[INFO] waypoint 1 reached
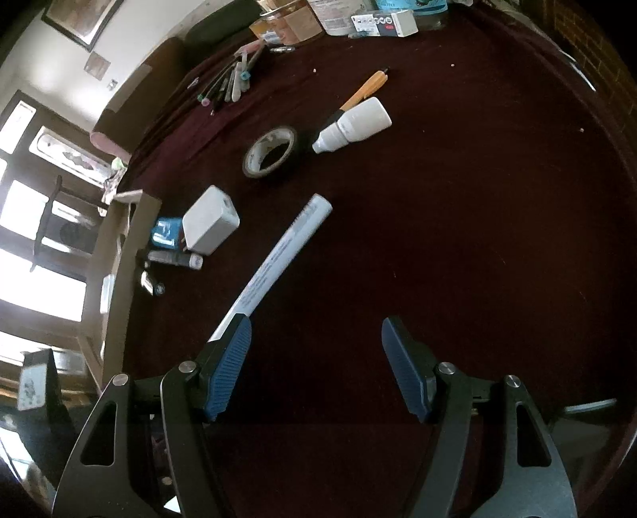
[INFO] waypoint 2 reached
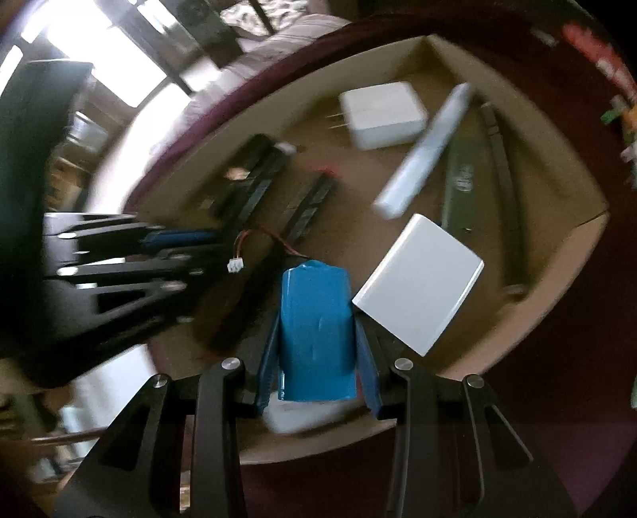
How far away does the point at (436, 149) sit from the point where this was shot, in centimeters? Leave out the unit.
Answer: 13.4
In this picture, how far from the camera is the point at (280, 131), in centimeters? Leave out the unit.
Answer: 16.8
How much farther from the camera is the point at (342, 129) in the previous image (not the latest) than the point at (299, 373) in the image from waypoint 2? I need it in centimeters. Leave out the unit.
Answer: 7.0
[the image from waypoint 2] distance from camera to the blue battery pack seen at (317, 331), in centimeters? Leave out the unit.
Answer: 10.4
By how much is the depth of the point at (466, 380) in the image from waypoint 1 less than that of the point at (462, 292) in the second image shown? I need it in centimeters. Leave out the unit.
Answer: 3.9
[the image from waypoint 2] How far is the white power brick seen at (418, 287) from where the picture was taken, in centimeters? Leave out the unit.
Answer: 10.9
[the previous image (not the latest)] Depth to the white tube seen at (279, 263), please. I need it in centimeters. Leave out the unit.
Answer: 16.4
